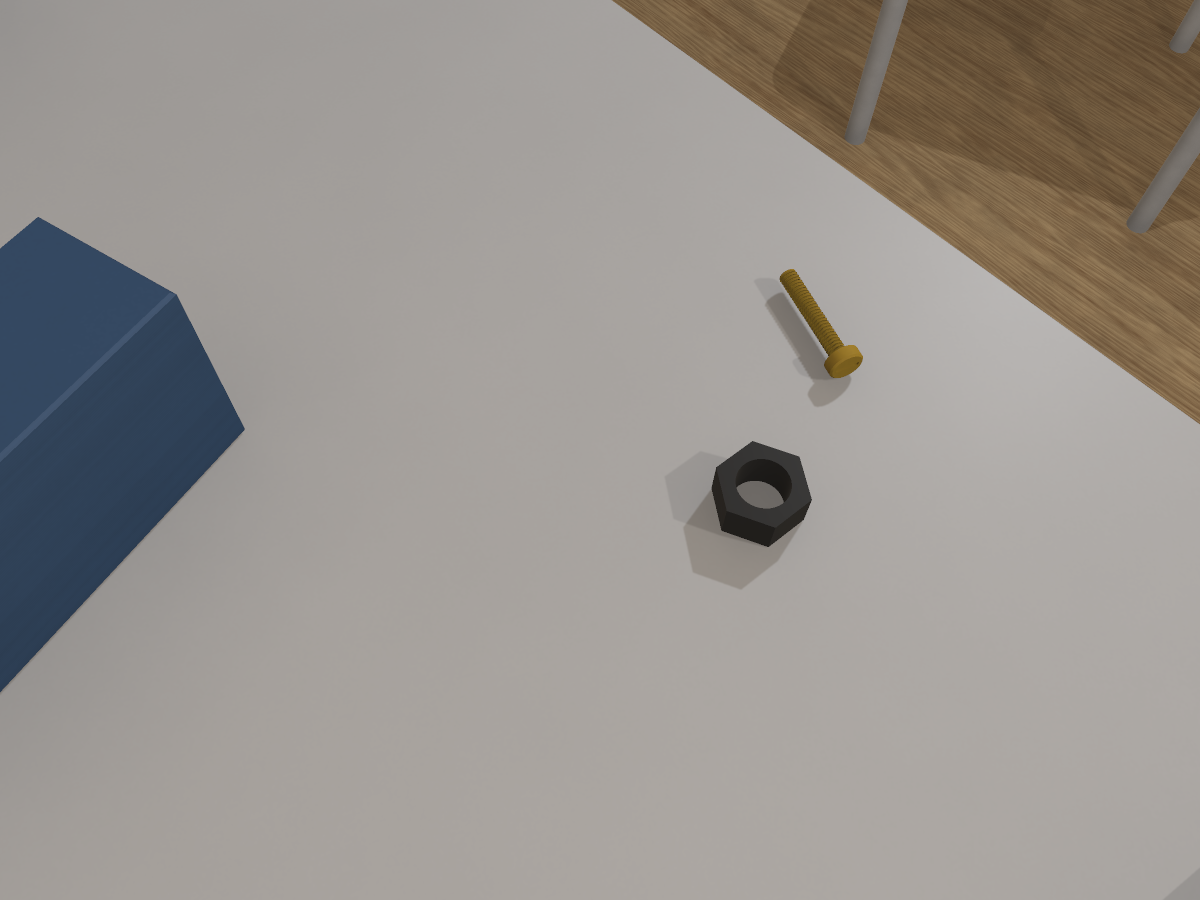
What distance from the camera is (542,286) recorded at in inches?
9.08

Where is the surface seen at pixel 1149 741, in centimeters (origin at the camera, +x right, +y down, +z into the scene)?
(9.4, 5.0, 18.3)

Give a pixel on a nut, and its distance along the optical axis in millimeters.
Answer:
(770, 473), 203 millimeters

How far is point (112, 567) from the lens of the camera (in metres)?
0.193

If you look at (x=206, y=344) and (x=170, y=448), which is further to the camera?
(x=206, y=344)

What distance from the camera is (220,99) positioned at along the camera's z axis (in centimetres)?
25.8

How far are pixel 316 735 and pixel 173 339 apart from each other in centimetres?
7.1

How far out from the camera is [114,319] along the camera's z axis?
17.0 centimetres

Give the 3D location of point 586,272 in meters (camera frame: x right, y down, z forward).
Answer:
(-0.003, -0.039, 0.233)

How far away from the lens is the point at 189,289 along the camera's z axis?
0.228 m

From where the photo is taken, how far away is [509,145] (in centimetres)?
25.2

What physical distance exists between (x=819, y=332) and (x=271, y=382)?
0.369 feet

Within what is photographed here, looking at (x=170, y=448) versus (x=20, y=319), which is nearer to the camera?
(x=20, y=319)

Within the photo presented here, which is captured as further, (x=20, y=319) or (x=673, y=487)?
(x=673, y=487)

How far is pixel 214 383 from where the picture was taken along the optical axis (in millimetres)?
194

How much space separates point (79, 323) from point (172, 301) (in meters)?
0.014

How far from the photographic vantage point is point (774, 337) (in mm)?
225

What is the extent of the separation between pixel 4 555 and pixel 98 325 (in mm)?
39
